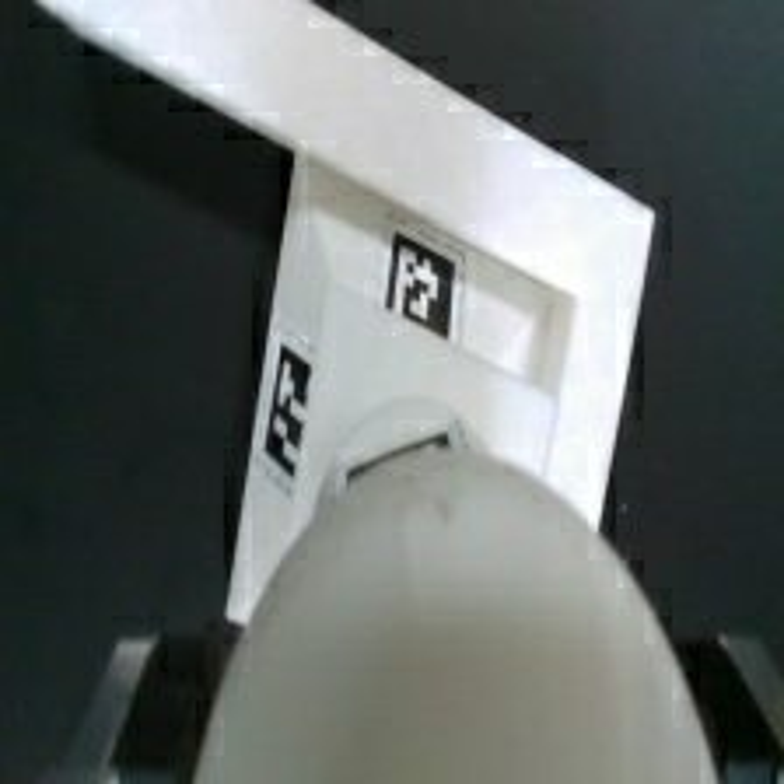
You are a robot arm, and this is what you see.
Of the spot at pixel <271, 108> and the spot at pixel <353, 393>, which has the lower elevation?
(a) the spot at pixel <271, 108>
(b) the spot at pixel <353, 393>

(a) the spot at pixel <271, 108>

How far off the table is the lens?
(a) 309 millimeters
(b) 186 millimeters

(b) 186 millimeters

